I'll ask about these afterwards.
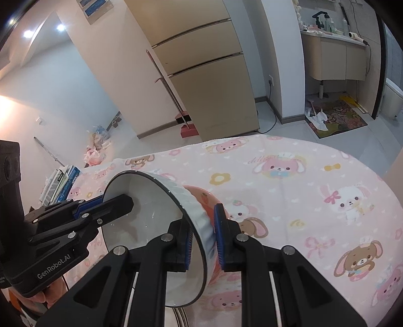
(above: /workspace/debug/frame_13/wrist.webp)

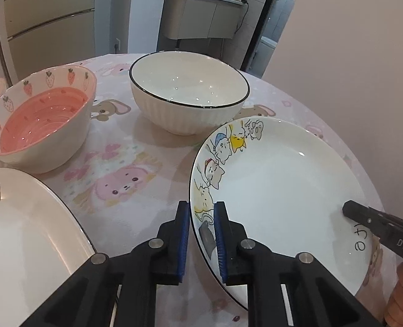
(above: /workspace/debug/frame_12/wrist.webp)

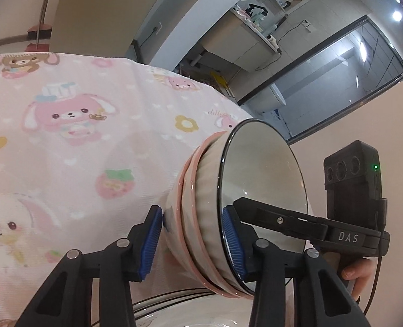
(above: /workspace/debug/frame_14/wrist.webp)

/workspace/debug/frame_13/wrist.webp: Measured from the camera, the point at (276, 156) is 24.2 centimetres away.
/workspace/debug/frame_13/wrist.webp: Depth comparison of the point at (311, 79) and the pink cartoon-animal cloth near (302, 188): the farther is the point at (311, 79).
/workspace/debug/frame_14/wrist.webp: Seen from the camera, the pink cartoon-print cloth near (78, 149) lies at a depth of 11.6 centimetres.
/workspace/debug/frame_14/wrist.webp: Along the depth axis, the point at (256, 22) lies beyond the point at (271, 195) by 116.5 centimetres.
